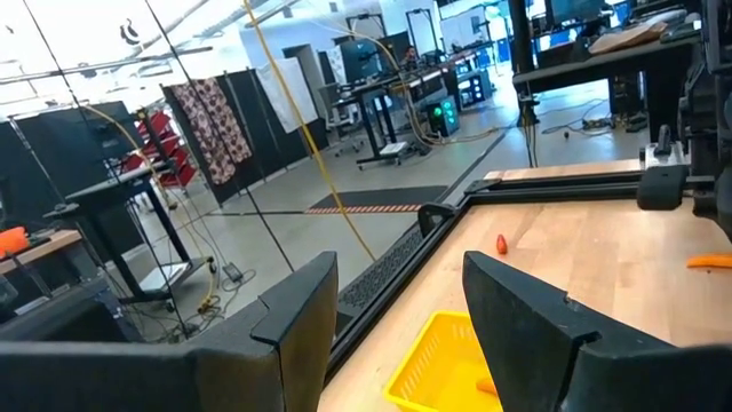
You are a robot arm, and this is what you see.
> Estimate how far the yellow basket near x=440, y=371 sits to the left or right of the gripper tips.
right 2 inches
> Quick check: fingertips to the yellow basket near x=440, y=371, along the approach axis, how far?
7 inches
> How far up or down in the gripper frame must the TCP shift to be aligned with the yellow basket near x=440, y=371?
down 8 inches
